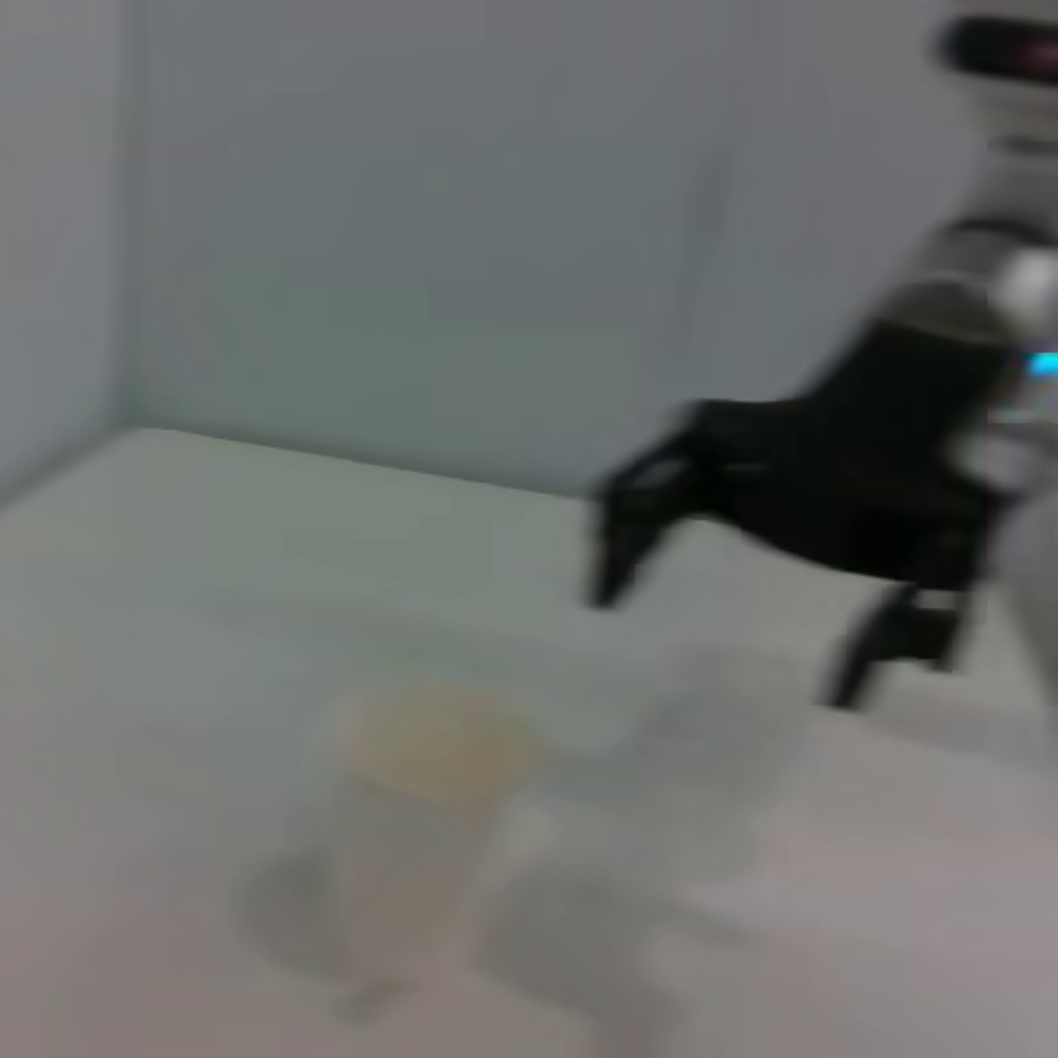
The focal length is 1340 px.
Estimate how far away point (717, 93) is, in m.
0.818
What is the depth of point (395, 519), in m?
0.860
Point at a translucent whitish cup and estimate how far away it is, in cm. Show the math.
Location: (433, 759)
Edges: (425, 970), (440, 686)
Span in the image = sqrt((440 - 425)**2 + (970 - 686)**2) = 284 px
Real span ~ 9.5 cm
Depth = focal length * real span / span in the image = 1340 * 9.5 / 284 = 44.8 cm
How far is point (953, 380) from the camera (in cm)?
41.2
